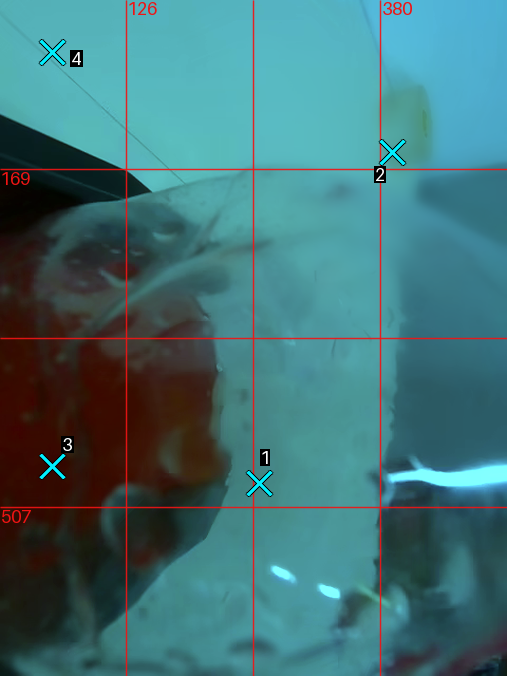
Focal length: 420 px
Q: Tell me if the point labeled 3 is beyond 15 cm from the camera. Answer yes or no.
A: no
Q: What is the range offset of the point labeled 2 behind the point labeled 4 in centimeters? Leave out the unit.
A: 39.9
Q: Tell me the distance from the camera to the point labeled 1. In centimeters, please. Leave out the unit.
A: 17.7
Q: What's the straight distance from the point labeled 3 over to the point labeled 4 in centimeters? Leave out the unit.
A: 19.6
